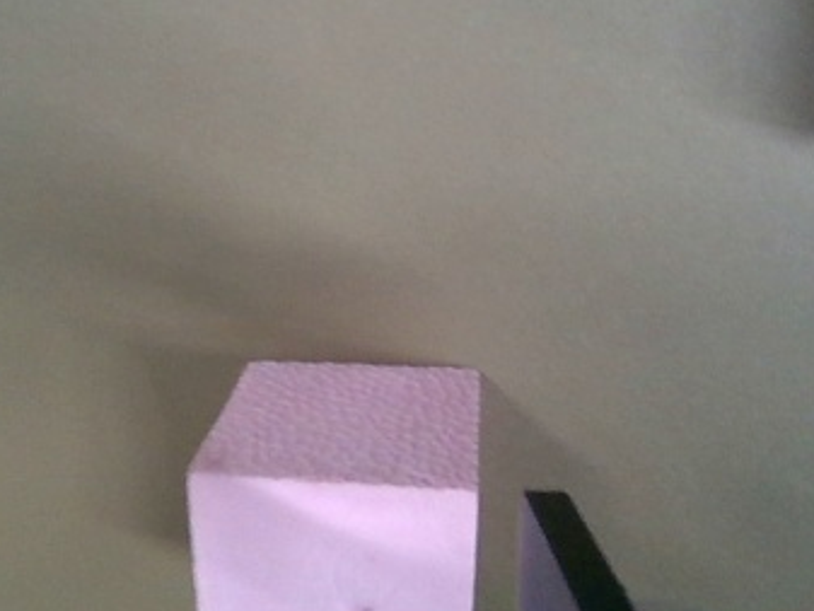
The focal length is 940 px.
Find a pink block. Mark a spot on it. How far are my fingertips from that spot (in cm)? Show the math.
Where the fingertips would meet: at (245, 538), depth ≈ 16.4 cm
Pink block: at (336, 469), depth ≈ 19.2 cm
Forward = object depth - fingertip depth = 19.2 - 16.4 = 2.8 cm
Right of the fingertips ≈ 1.7 cm
Down from the fingertips ≈ -0.4 cm
Straight-line distance = sqrt(forward^2 + right^2 + down^2) = sqrt(2.8^2 + 1.7^2 + (-0.4)^2) = 3.3 cm
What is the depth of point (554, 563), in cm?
12.9
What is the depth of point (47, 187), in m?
0.246
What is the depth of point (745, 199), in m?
0.217
